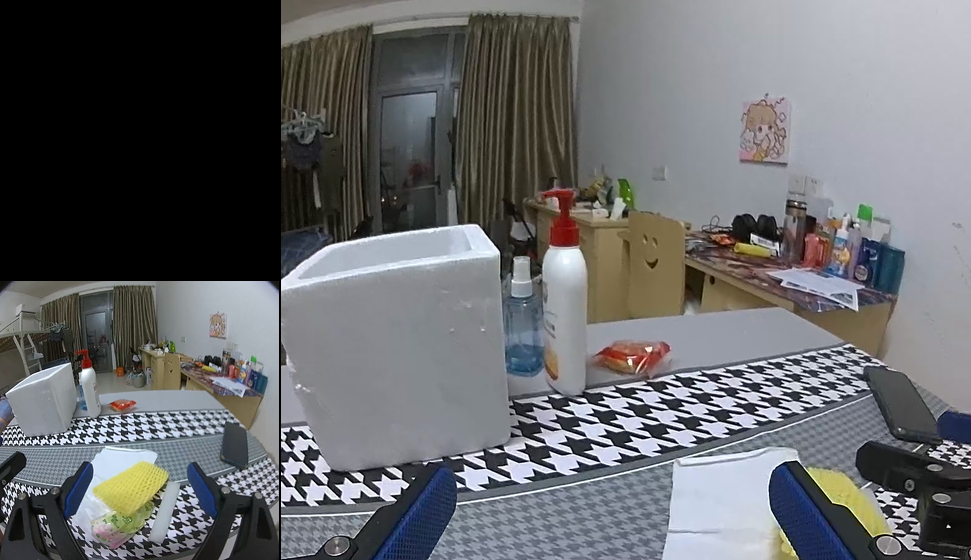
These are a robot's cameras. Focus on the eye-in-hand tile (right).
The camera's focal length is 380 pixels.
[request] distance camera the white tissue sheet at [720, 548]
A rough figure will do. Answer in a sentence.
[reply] In this image, the depth of the white tissue sheet at [720, 548] is roughly 19 cm.
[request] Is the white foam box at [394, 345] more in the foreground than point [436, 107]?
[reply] Yes.
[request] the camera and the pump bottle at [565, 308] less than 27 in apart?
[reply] Yes.
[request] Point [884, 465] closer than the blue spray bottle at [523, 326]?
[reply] Yes.
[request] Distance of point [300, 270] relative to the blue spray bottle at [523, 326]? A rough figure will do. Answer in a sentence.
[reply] A straight line from the blue spray bottle at [523, 326] to point [300, 270] would be 23 cm long.
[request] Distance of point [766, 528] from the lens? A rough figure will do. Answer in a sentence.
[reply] Point [766, 528] is at a depth of 21 cm.
